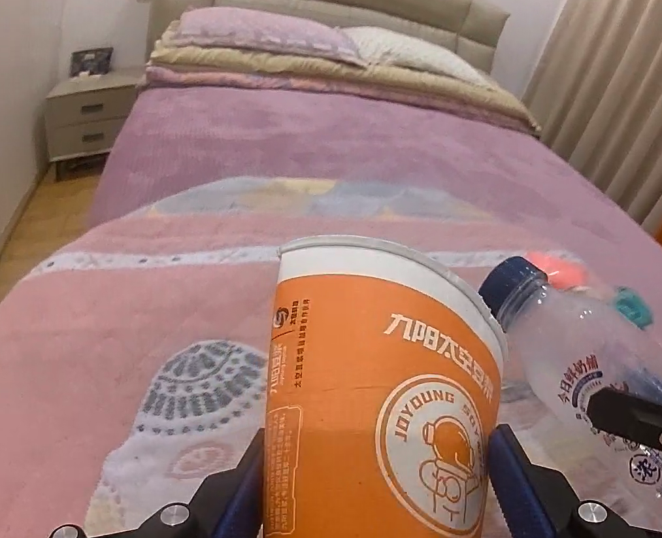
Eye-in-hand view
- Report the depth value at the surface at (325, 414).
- 89 millimeters
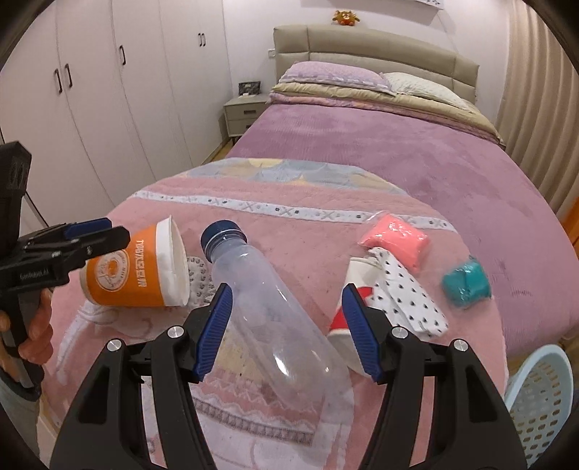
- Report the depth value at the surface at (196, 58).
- 1220 millimeters
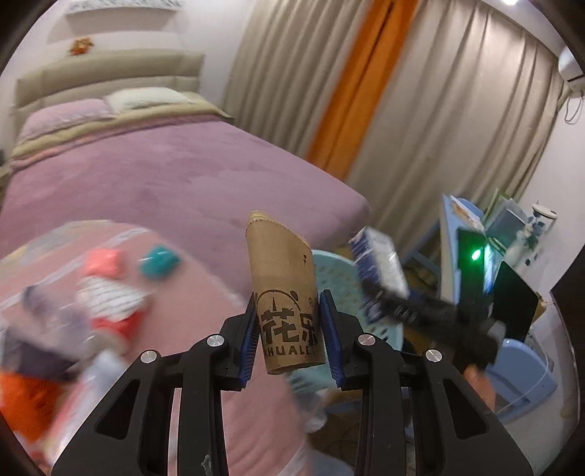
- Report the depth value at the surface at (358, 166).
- 1703 millimeters
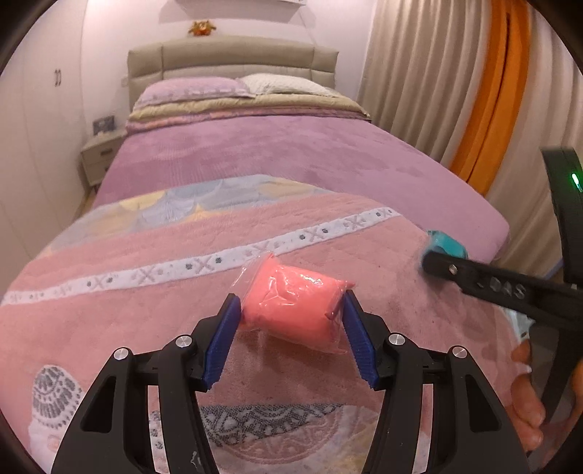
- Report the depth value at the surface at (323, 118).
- 1331 millimeters
